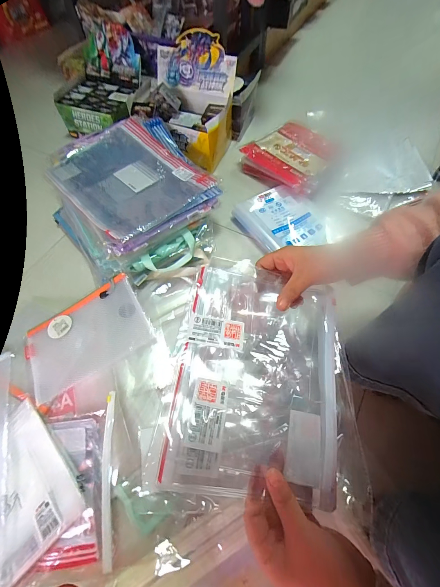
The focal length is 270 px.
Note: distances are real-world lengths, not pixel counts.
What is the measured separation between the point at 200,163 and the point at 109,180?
29.1 cm

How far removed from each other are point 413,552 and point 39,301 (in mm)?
708

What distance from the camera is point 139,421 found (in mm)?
444

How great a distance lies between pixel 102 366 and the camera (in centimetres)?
48.1

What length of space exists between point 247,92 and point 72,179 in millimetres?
596

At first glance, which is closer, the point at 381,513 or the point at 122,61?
the point at 381,513

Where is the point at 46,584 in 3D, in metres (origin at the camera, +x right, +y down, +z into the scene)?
(-0.255, 0.426, 0.394)

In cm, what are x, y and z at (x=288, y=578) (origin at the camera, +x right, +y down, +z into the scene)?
(5.5, 22.6, 21.4)

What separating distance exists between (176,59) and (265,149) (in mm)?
334

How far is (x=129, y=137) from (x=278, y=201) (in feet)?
1.350

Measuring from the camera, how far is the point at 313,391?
30.0 cm

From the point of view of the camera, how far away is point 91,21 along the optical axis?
83.9 cm

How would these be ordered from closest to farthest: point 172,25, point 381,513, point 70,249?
point 381,513 → point 70,249 → point 172,25

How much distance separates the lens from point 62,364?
1.613 feet

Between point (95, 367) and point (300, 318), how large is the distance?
37.0cm

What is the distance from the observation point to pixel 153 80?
819 mm

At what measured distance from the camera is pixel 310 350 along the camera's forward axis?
32.2 centimetres

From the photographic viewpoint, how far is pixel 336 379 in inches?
12.40

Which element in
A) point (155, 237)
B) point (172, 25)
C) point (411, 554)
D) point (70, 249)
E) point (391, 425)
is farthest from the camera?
point (172, 25)

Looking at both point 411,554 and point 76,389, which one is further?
point 76,389

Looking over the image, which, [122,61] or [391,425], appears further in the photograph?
[122,61]

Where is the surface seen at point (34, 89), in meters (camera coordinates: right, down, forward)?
(-0.786, -0.863, 1.140)

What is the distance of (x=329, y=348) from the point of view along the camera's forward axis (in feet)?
1.070
